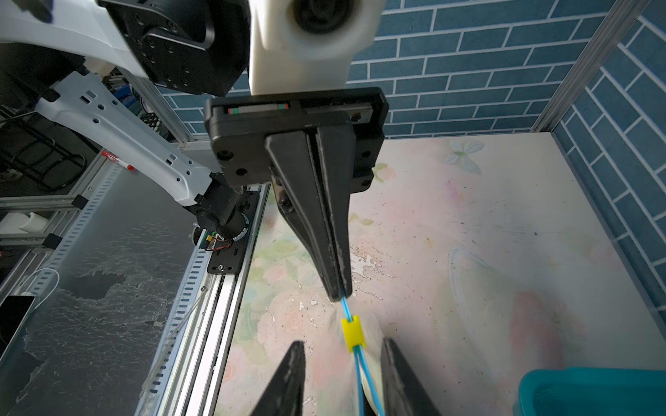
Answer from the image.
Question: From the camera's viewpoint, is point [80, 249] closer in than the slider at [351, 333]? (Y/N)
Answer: N

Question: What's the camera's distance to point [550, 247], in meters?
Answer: About 0.451 m from the camera.

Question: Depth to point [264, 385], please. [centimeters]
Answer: Close to 39.0 cm.

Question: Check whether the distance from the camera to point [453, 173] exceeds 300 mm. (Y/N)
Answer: Y

